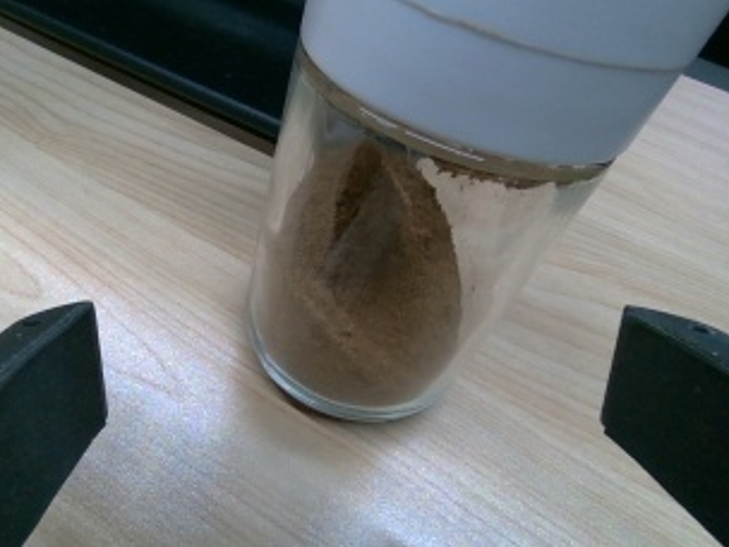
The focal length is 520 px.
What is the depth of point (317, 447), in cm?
12.8
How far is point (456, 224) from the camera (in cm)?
8.4
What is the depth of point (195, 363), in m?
0.14
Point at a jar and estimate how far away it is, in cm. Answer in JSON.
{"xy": [442, 157], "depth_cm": 7.5}
